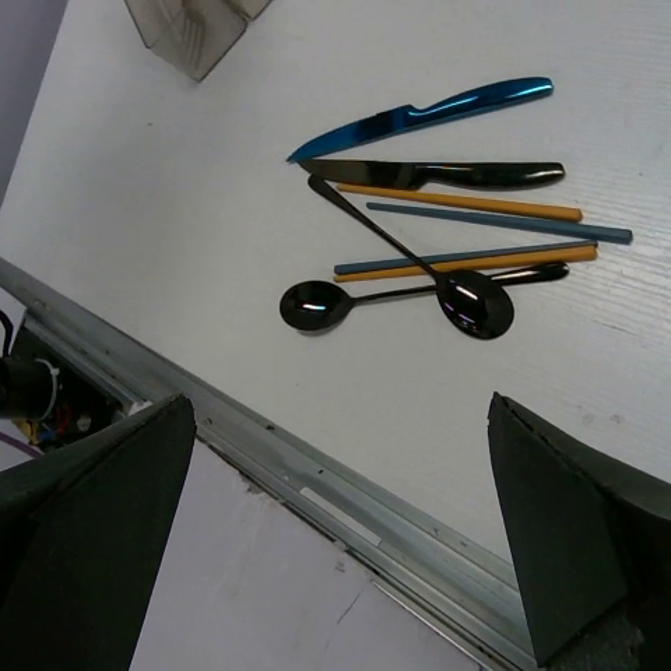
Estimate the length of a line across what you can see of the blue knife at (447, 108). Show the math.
True size: about 20.3 cm
Endpoints: (299, 147), (551, 81)
Size in the image = sqrt((551 - 299)^2 + (147 - 81)^2) = 260 px
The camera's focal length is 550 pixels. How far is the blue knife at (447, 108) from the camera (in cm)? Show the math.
Distance = focal length * true size / size in the image = 550 * 20.3 / 260 = 42.9 cm
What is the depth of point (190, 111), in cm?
53.8
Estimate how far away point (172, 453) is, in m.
0.132
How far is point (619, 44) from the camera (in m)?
0.336
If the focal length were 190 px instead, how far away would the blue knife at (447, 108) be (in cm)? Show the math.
Distance = focal length * true size / size in the image = 190 * 20.3 / 260 = 14.8 cm
